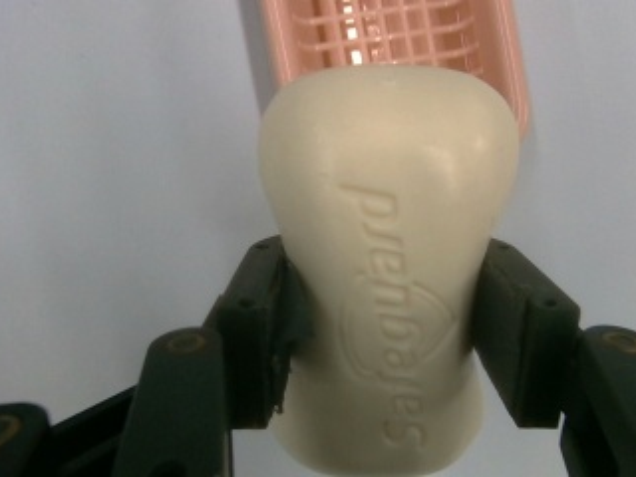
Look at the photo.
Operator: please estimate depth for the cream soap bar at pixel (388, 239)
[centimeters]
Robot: 7.6 centimeters
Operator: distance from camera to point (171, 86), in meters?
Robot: 0.170 meters
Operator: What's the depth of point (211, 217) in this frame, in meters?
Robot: 0.173 meters
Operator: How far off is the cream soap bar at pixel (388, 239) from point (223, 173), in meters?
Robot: 0.112 meters
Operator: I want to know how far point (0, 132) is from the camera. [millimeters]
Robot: 167 millimeters
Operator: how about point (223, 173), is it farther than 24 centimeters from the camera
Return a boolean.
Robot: false
